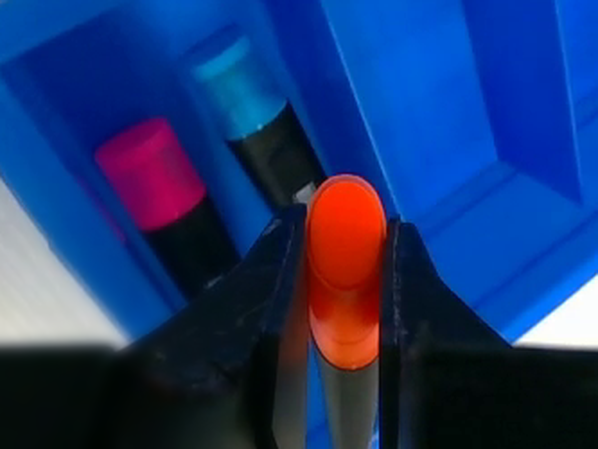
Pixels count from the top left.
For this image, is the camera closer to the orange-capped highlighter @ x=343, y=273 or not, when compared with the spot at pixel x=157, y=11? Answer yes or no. Yes
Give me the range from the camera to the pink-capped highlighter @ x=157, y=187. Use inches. 9.5 inches
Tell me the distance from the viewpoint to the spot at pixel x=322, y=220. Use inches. 5.2 inches
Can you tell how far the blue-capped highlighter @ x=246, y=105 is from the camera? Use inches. 9.7 inches
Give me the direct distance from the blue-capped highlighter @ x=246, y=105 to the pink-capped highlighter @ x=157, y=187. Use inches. 1.6 inches
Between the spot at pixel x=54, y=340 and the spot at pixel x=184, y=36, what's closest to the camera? The spot at pixel x=184, y=36
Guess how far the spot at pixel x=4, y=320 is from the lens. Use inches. 10.5 inches
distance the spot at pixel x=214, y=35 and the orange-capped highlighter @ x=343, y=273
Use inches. 5.6 inches
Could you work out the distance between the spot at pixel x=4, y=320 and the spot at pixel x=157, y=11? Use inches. 4.9 inches
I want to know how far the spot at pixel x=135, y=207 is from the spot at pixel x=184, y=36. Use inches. 2.4 inches
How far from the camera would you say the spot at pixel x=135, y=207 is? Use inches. 9.6 inches
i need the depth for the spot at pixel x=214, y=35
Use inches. 9.6 inches
